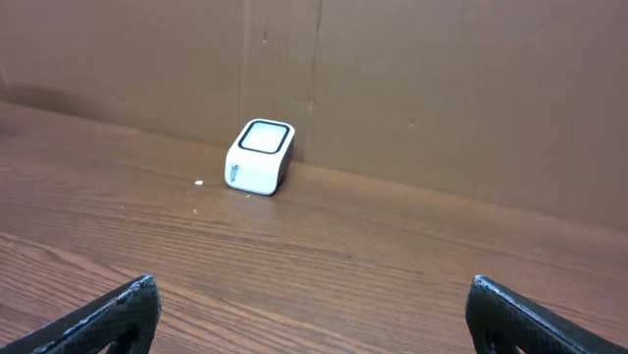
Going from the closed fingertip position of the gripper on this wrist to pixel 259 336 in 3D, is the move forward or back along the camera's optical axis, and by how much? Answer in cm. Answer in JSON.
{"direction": "forward", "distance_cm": 19.2}

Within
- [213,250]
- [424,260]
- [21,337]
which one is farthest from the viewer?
[424,260]

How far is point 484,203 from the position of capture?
59.0 cm

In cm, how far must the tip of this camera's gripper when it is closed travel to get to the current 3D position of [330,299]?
26.1

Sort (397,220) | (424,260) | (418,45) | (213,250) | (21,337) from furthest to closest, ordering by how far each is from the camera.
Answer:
(418,45) > (397,220) > (424,260) > (213,250) > (21,337)

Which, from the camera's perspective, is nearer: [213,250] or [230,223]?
[213,250]

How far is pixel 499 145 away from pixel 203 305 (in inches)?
21.27

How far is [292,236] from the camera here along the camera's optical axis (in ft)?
1.406

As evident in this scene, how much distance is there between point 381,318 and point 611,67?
52.8cm

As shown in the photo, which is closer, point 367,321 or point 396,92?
point 367,321

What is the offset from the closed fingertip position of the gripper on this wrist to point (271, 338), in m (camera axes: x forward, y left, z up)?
(0.192, 0.036, -0.112)

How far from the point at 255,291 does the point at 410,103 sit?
42.2cm

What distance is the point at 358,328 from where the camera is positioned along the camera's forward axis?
0.307 metres

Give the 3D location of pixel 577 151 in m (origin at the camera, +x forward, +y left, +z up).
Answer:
(0.538, -0.455, 0.040)

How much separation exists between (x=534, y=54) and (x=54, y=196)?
0.757 meters

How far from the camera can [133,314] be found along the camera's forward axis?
0.083 metres

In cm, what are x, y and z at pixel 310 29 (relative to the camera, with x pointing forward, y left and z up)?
(57.2, 0.1, 26.4)

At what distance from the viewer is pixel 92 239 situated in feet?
1.234

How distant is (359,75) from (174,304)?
0.466m

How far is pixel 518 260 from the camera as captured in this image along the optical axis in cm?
44.2

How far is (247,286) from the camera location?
0.339m

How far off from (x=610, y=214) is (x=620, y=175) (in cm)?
7.5

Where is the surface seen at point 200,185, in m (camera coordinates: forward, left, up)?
(0.526, 0.182, -0.016)

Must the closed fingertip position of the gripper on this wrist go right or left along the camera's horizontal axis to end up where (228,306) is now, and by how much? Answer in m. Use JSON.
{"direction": "left", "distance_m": 0.082}

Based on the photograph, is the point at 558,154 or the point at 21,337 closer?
the point at 21,337

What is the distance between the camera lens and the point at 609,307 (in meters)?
0.378

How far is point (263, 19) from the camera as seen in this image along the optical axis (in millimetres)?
586
